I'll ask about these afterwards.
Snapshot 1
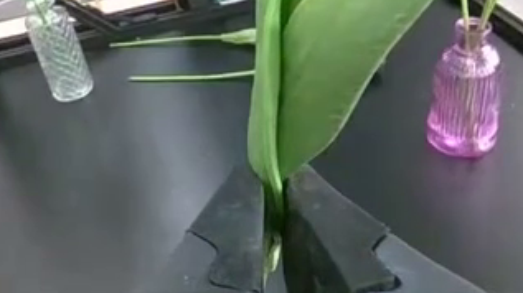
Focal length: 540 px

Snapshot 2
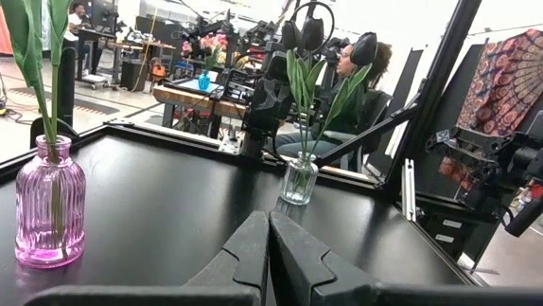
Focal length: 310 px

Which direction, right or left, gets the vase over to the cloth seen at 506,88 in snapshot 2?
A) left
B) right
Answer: B
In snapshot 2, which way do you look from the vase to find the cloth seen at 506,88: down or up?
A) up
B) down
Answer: A
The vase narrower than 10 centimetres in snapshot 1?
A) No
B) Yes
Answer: B
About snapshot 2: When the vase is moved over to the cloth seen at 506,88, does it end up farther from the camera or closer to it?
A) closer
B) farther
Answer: B
